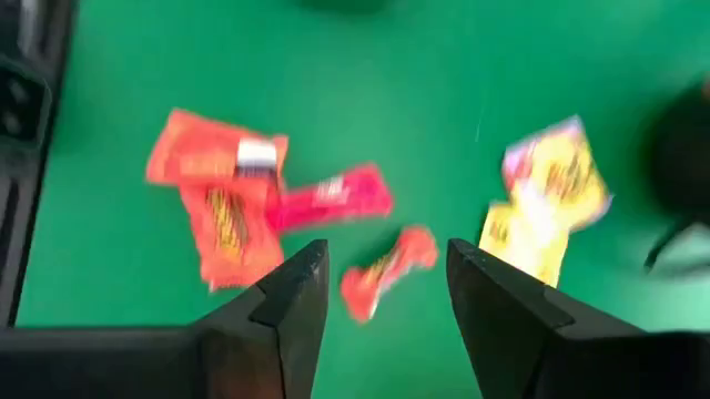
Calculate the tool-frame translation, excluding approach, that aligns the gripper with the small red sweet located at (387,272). Right 0.5 in and down 3.3 in.
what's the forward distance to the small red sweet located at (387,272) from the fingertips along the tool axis Approx. 4.9 in.
